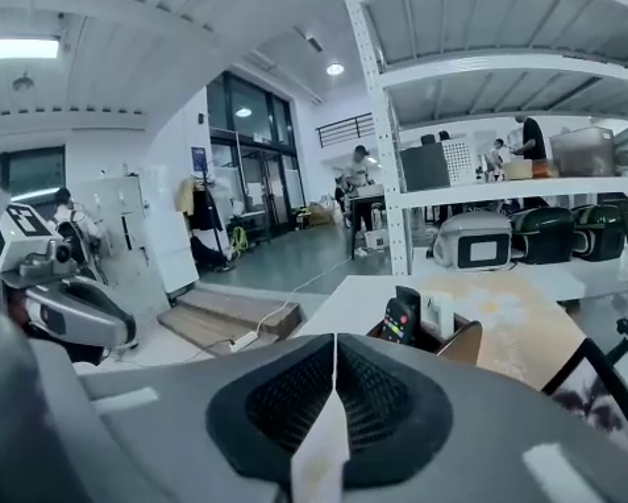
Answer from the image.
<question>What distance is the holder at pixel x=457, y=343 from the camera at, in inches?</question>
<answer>7.2 inches</answer>
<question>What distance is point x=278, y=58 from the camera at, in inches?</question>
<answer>143.5 inches</answer>
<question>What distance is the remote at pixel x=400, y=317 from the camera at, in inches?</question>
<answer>7.9 inches</answer>
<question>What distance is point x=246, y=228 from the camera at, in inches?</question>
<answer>164.5 inches</answer>
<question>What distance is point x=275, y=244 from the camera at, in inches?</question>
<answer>166.3 inches</answer>
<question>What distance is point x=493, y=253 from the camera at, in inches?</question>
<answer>25.3 inches</answer>
